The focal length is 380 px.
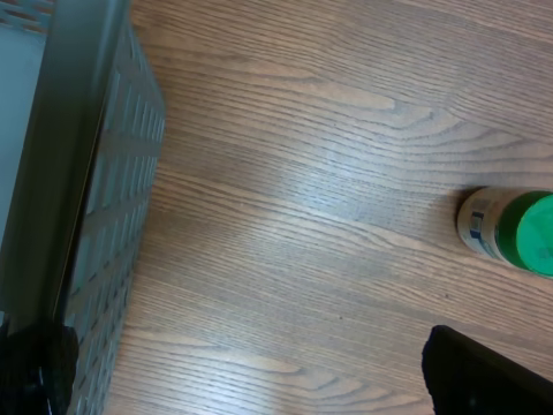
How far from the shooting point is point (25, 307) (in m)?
0.095

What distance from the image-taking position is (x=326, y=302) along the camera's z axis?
38.8cm

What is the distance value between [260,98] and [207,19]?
0.089m

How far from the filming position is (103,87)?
97 mm

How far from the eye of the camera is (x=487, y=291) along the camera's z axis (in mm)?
401

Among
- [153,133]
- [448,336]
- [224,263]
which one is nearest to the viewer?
[448,336]

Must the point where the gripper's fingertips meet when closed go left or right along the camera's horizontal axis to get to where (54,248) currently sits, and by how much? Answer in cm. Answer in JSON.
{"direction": "left", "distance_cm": 5.1}

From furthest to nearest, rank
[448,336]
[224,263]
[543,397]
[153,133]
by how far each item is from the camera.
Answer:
[224,263], [153,133], [448,336], [543,397]

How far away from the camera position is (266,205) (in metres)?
0.371

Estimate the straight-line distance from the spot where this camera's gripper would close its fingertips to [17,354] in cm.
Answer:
5.0

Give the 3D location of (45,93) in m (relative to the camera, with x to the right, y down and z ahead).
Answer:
(-0.061, -0.030, 0.093)

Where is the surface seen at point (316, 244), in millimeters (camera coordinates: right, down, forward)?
(39, 38, 380)

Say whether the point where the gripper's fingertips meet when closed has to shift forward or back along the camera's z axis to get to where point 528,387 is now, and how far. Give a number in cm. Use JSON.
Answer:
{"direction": "back", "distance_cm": 2.8}

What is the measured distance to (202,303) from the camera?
14.87 inches

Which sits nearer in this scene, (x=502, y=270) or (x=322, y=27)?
(x=322, y=27)

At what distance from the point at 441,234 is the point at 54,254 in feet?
1.213

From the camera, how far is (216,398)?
39.2cm

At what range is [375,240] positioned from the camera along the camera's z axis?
1.261 feet

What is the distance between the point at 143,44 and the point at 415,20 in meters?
0.258

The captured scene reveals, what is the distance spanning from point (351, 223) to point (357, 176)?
4.6cm

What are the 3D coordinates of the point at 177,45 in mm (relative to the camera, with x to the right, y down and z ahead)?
(-94, -153, 347)

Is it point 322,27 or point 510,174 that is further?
point 510,174

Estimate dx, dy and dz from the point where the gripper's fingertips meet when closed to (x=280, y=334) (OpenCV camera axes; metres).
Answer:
(0.012, 0.098, 0.294)

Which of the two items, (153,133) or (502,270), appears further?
(502,270)

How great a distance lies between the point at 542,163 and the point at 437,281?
155 mm

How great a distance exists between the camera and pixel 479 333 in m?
0.406

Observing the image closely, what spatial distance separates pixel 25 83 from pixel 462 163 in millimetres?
429
